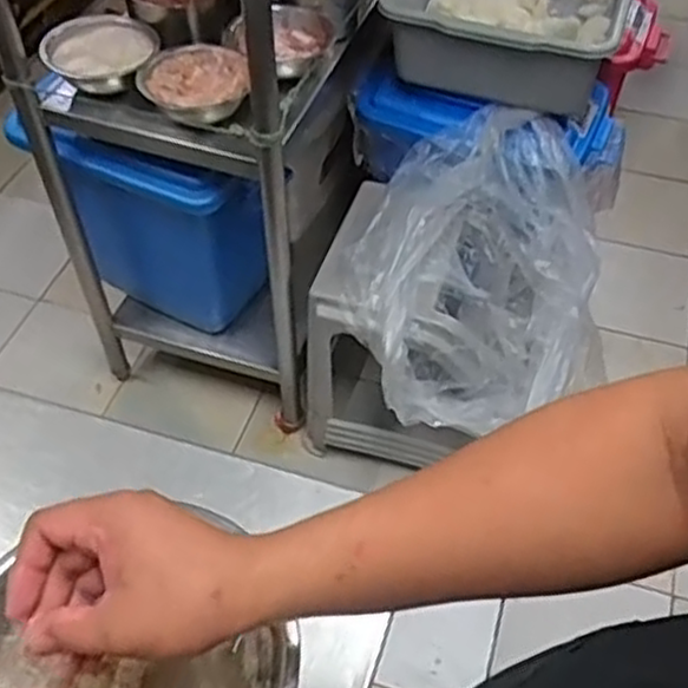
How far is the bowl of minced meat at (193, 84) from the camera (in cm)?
127.6
